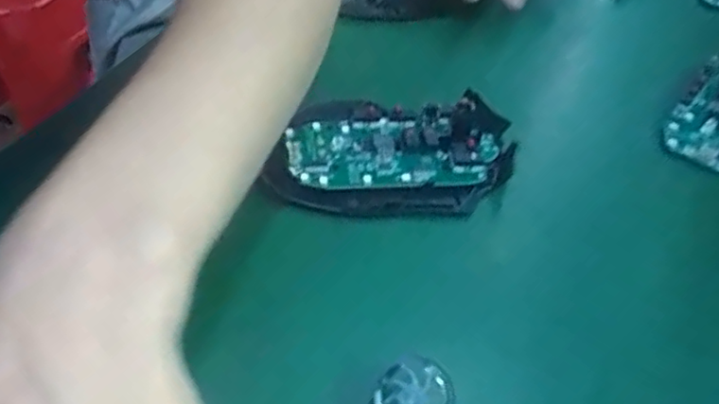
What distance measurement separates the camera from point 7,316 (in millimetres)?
140

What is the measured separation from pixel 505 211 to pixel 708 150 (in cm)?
18.8

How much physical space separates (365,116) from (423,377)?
0.137 metres

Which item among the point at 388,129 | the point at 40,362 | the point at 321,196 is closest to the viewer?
the point at 40,362

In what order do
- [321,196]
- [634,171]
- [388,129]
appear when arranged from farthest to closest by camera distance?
[634,171]
[388,129]
[321,196]

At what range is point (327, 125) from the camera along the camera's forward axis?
11.77 inches

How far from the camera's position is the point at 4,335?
0.138 m

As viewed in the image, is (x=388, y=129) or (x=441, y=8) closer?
(x=388, y=129)

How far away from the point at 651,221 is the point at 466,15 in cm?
16.1

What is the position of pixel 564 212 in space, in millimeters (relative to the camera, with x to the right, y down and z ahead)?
(136, 7, 428)

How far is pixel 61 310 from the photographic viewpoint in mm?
139

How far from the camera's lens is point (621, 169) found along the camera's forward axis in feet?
1.218

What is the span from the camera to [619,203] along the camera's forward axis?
0.382 m

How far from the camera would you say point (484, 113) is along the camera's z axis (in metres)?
0.311

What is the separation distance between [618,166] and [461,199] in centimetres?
14.3

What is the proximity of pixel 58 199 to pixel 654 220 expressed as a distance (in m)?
0.327

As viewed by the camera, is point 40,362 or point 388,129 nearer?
point 40,362

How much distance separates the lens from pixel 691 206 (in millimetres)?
352

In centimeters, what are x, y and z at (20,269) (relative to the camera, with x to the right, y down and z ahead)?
(-7.8, 1.6, 14.5)

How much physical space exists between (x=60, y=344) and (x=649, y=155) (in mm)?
307

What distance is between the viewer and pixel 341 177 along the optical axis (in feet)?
0.920

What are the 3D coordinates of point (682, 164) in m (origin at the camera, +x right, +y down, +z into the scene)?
(0.165, -0.019, 0.329)
